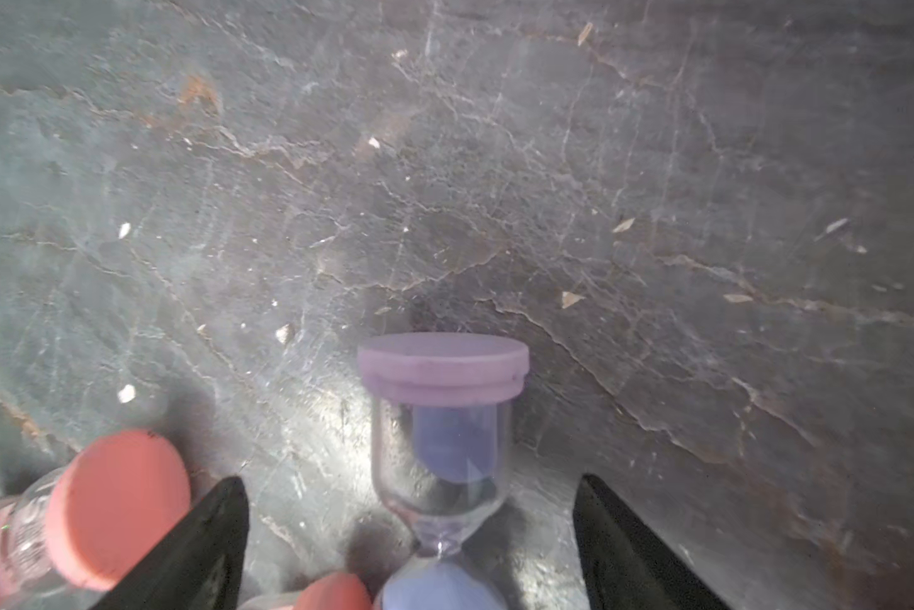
> Turning the picture 90 degrees anticlockwise into portrait, which half would hold the pink hourglass seen at (16, 544), the bottom or top?
A: top
B: bottom
B
> When listing objects in order starting from the image's left edge, does the pink hourglass seen at (16, 544) come after or before the gripper?
A: after
B: before
B
